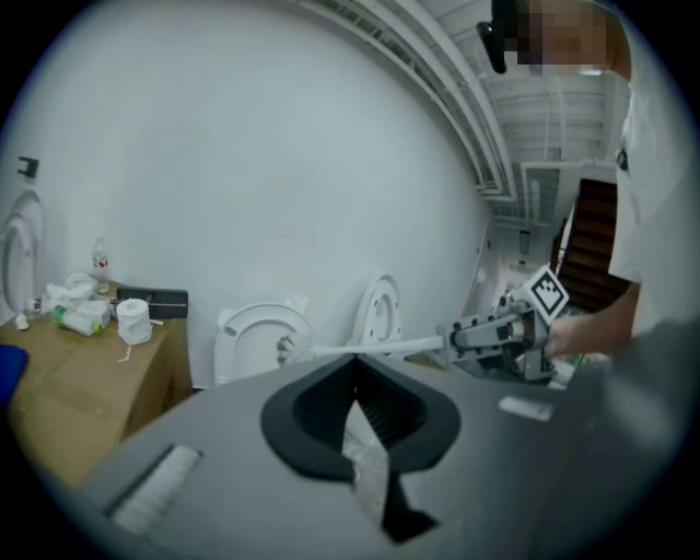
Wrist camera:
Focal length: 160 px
- How much distance separates the camera from point column 316, row 133? Roughly is fine. Reply in plain English.
- 704 mm or so.
- Estimate the distance between the camera and point column 272, row 317. Roughly is fine. Reply in plain English.
- Roughly 520 mm.
- whether point column 268, row 133 is farther from the viewer than point column 382, row 216
- nope
- Point column 463, row 238 is how far from the camera? Roughly is fine. Reply in plain English.
- Its depth is about 1861 mm.
- How far is point column 485, row 165 beyond point column 229, row 325 as seen from the camera? Roughly is fine. Reply in plain English.
- Point column 485, row 165 sits 1081 mm further back.
- How far is it from point column 485, row 165 over to point column 272, row 317? Roughly is fine. Reply in plain English.
- Best guess: 2709 mm.
